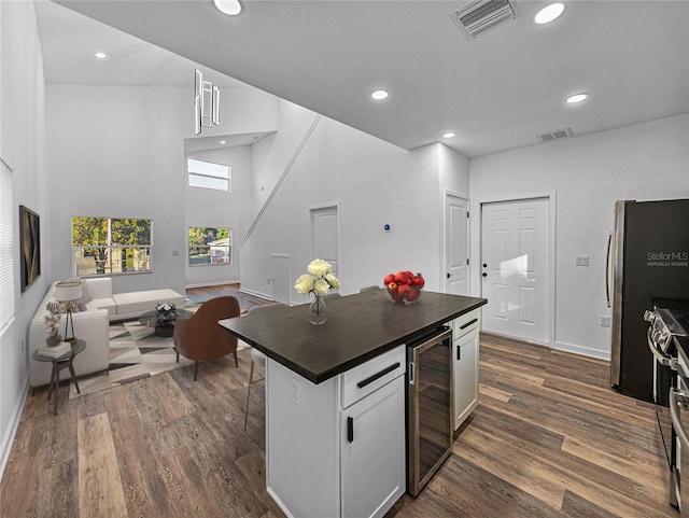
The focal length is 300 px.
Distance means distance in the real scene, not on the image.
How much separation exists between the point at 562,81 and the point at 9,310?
15.2ft

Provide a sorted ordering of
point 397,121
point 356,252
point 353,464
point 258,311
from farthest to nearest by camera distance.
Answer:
1. point 356,252
2. point 397,121
3. point 258,311
4. point 353,464

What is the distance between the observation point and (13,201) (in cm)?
248

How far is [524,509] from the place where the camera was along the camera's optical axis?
5.22 feet

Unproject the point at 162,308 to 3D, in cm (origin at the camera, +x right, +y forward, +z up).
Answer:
(-256, 424, -69)

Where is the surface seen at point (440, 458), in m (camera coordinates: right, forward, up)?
(0.60, 1.87, -1.23)

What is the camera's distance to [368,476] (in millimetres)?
1399

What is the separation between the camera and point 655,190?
318 cm

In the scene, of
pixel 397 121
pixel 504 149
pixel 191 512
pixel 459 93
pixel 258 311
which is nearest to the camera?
pixel 191 512

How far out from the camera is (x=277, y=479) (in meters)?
1.61

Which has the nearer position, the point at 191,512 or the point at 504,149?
the point at 191,512

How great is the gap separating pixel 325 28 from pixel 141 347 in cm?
416

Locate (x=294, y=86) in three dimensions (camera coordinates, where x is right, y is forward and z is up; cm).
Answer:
(-41, 246, 140)

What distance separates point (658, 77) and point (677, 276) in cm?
161

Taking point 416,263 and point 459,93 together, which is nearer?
point 459,93

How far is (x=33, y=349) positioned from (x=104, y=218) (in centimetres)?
416

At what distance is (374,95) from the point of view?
263 cm

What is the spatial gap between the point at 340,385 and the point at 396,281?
1.23m

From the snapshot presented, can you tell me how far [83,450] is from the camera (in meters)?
2.02

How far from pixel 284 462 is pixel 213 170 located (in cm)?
952

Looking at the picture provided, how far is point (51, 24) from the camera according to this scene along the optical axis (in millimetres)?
4277

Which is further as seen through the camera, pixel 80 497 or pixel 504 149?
pixel 504 149

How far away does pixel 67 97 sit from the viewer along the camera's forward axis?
5.63 meters
